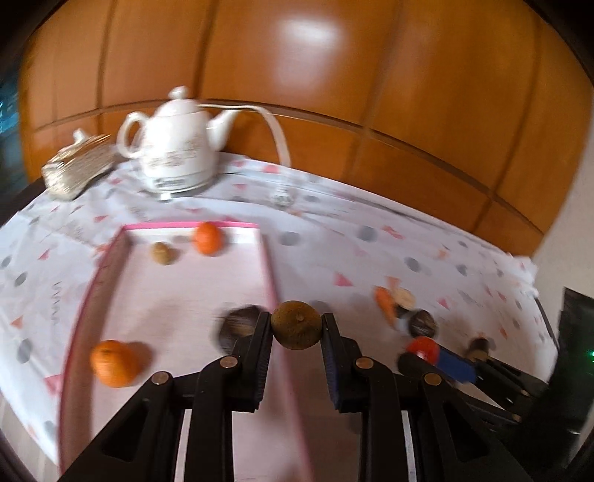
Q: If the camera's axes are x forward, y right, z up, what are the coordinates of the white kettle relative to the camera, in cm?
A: (29.2, -18.9, 17.9)
